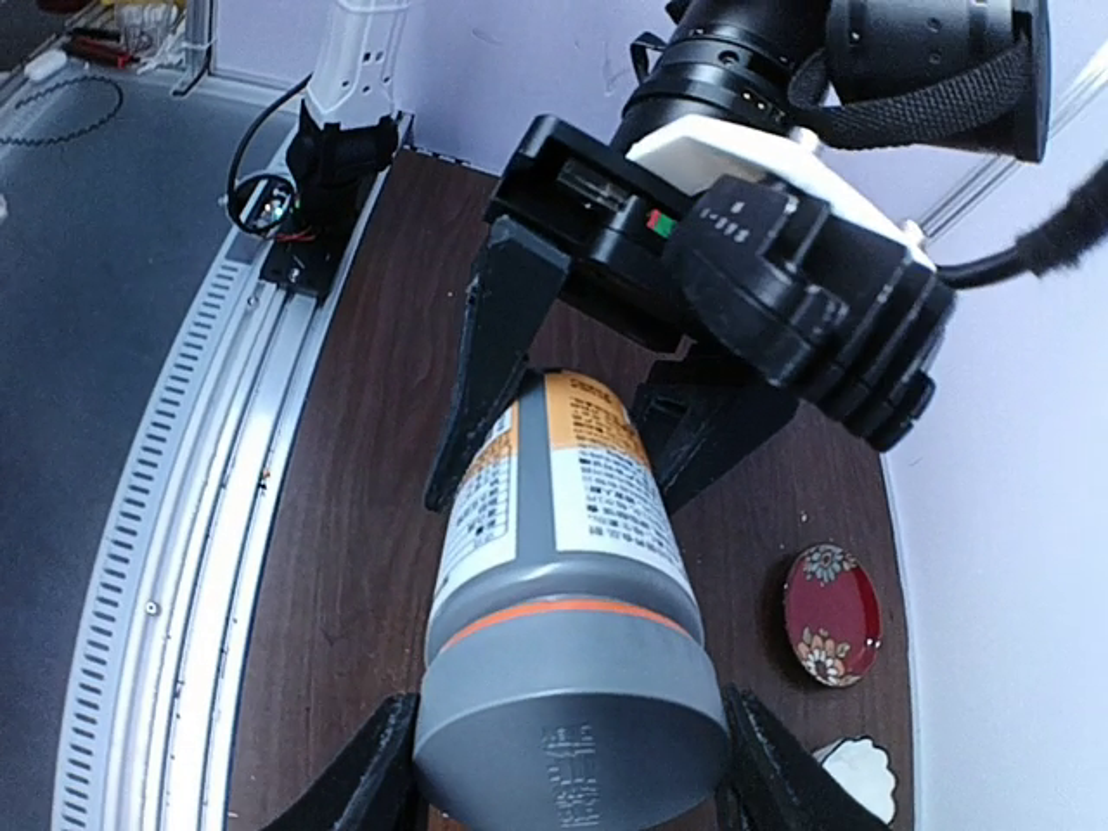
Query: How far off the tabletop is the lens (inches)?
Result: 17.5 in.
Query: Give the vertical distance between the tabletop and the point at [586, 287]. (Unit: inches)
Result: 13.3 in.
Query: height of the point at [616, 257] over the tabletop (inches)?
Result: 14.1 in.
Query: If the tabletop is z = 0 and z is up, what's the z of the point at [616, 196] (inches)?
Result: 14.3 in.
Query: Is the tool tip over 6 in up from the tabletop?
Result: Yes.
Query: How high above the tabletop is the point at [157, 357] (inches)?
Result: 0.0 in.
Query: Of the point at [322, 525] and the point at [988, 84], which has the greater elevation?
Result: The point at [988, 84].
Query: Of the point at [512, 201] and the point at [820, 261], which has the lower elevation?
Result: The point at [512, 201].
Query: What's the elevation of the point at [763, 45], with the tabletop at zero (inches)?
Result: 15.7 in.
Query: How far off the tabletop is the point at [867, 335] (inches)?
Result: 16.2 in.
